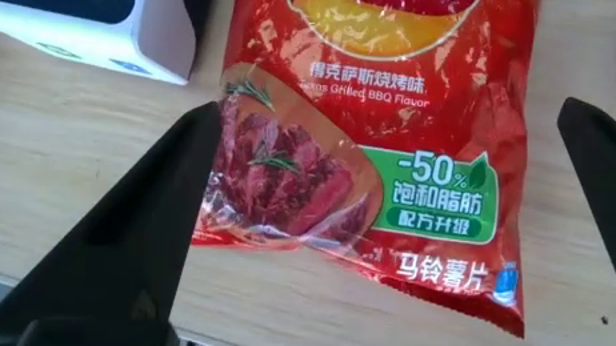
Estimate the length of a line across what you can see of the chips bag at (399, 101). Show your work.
Physical span ≈ 13.4 cm
Edge pixels: (224, 85), (522, 113)
Span in pixels = √((522 - 224)² + (113 - 85)²) = 299 px
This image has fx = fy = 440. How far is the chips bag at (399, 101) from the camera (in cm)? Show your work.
Distance from the camera = focal length × physical span / span in pixels = 440 × 13.4 / 299 = 19.7 cm
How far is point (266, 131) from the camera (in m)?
0.186
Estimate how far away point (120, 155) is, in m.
0.260
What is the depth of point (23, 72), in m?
0.276
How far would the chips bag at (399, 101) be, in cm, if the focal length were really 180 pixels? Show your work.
Distance from the camera = focal length × physical span / span in pixels = 180 × 13.4 / 299 = 8.1 cm
